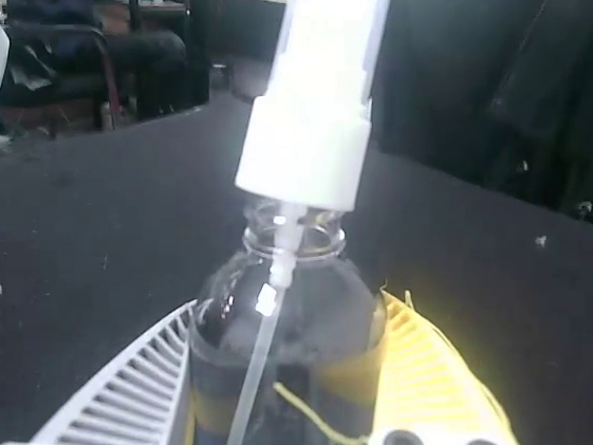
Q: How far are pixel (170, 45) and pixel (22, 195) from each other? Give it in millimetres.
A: about 1291mm
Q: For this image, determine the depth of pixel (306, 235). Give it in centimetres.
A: about 9.4cm
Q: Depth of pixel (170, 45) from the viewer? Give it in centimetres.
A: about 147.7cm
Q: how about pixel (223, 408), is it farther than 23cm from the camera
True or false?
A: false
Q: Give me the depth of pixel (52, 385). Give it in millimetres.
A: about 198mm
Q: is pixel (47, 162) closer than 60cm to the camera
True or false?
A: true
